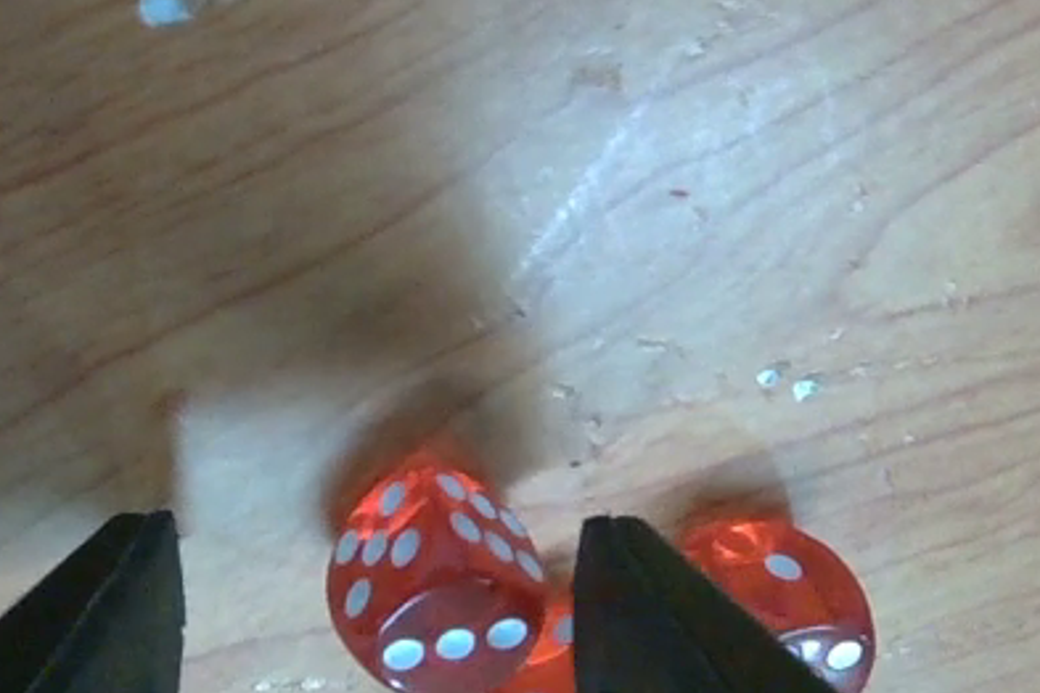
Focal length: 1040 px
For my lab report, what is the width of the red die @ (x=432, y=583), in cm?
2.1
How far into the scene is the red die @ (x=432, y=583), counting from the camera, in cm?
9.3
